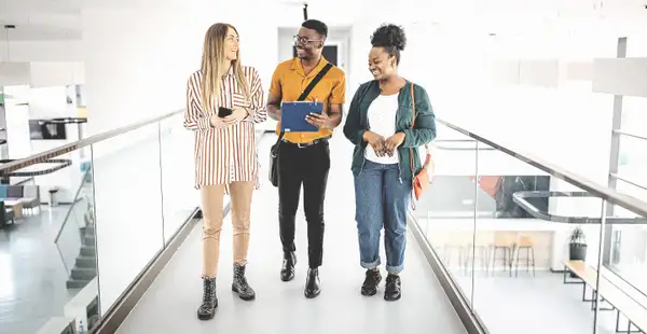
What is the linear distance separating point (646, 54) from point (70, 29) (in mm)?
11835

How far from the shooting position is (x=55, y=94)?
21.5 m

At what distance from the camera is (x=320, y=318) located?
9.12 ft

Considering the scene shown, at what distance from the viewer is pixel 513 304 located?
13.7 m

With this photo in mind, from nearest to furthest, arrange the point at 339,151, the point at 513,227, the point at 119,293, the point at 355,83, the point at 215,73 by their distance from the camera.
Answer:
the point at 215,73, the point at 119,293, the point at 339,151, the point at 355,83, the point at 513,227

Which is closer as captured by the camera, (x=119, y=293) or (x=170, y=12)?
(x=119, y=293)

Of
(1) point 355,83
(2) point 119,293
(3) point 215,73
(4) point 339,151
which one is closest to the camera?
(3) point 215,73

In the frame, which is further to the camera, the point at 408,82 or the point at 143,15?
the point at 143,15

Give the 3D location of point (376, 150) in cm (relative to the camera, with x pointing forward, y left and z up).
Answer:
(269, -24, 7)

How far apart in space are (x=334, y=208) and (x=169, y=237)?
64.7 inches

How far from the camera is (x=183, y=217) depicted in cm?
454

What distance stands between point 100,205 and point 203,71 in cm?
350

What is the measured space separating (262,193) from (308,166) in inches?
117

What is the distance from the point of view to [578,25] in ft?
35.5

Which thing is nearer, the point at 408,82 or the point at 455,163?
the point at 408,82

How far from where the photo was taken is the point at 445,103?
17031mm

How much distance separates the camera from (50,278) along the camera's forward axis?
41.5ft

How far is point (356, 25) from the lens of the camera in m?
13.3

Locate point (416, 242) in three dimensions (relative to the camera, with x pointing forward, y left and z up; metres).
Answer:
(4.03, -0.62, -0.51)

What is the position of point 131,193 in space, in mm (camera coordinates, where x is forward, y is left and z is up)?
(6035, 1922, -264)

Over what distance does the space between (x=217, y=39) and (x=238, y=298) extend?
127 centimetres

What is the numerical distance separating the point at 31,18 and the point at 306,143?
799 cm

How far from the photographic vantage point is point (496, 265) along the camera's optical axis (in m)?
16.6
